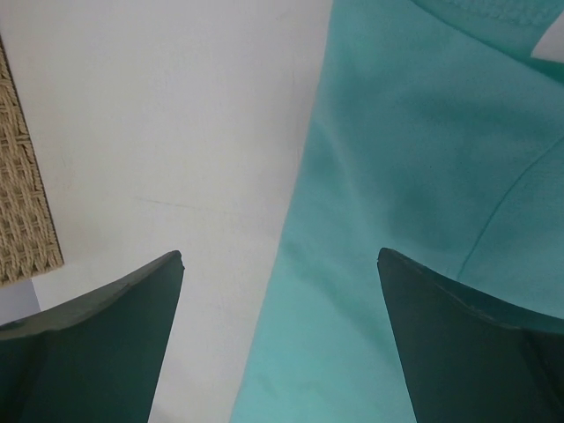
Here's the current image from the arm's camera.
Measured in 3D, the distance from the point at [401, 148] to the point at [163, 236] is 22.5 centimetres.
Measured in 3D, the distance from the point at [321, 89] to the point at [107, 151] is 23.6 centimetres.
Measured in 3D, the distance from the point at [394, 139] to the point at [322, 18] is 7.4 centimetres.
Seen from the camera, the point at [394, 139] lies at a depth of 16.4 centimetres.
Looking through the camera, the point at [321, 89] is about 18.5 centimetres away.
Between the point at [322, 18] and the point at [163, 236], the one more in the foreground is the point at [322, 18].
